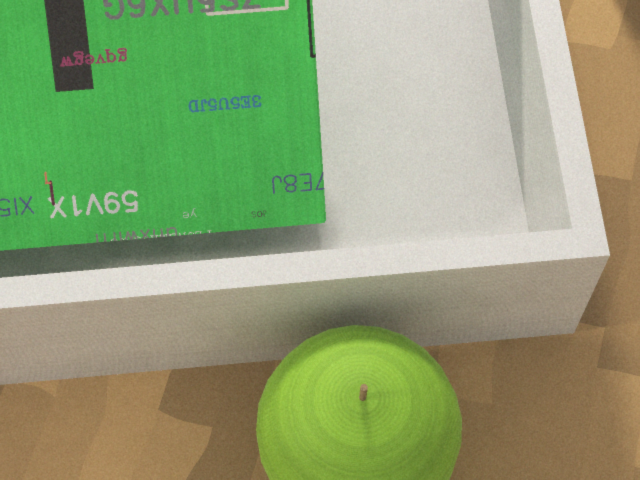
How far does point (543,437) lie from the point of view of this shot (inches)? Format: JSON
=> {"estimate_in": 22.7}
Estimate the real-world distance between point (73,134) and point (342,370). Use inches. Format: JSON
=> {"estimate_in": 5.1}
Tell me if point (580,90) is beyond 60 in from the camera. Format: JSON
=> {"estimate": false}
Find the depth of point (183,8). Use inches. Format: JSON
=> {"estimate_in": 20.8}
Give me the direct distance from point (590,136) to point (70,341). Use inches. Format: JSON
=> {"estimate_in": 9.3}
